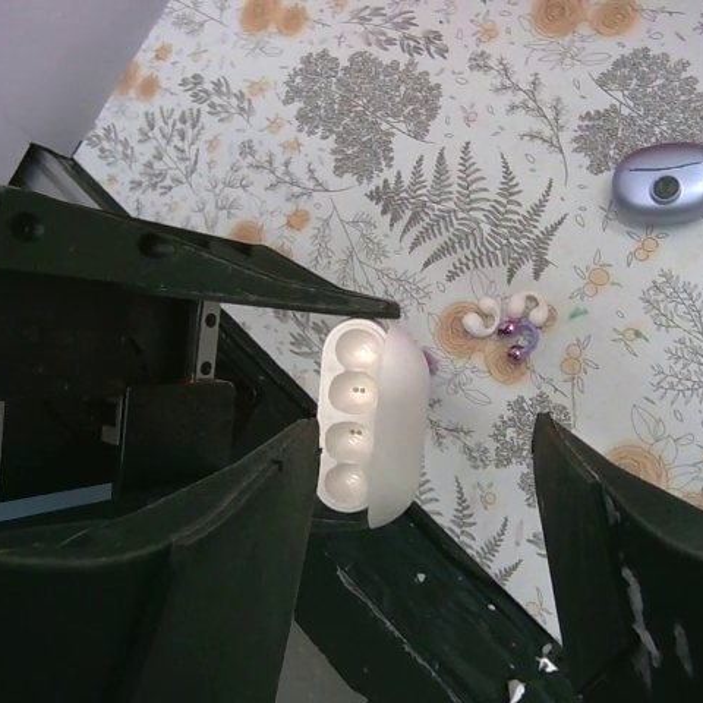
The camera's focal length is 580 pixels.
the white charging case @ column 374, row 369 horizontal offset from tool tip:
Left by 1.8 centimetres
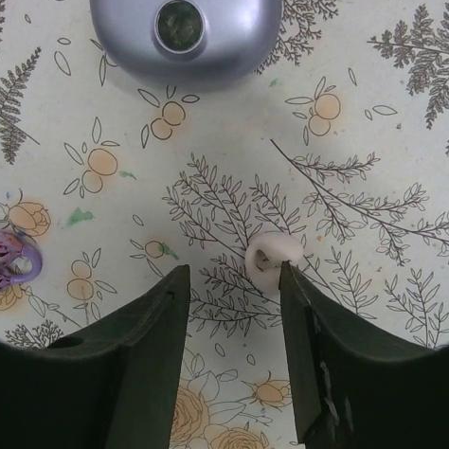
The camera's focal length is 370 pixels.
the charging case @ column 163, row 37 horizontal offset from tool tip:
Left by 2.2 centimetres
